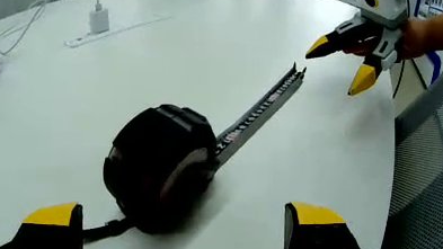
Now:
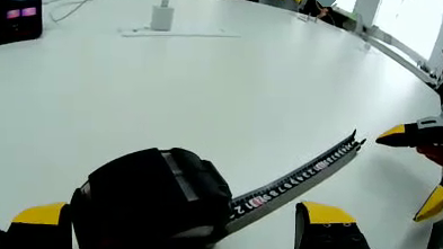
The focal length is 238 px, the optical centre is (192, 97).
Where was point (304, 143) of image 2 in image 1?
[255, 85]
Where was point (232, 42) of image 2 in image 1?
[167, 22]
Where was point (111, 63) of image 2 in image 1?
[72, 73]
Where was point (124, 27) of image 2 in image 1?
[69, 39]
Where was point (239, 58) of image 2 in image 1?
[177, 34]
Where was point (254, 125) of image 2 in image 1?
[208, 84]
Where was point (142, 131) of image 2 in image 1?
[123, 116]
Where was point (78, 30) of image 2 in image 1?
[29, 55]
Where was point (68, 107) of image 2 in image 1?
[54, 120]
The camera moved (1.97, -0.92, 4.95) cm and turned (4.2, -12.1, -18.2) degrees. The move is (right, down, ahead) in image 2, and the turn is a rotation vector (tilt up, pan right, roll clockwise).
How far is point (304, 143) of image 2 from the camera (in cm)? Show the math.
In image 1: (255, 85)
Lens distortion: too large to triangulate
Estimated depth ≈ 26.5 cm
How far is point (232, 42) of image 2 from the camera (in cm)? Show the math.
In image 1: (167, 22)
Lens distortion: small
Corrected for the turn = (167, 22) rotated by (-4.2, 12.1, 18.2) degrees = (238, 44)
Disparity in x = 238 - 232 = 6 px, too small to triangulate
Estimated depth ≈ 53.6 cm
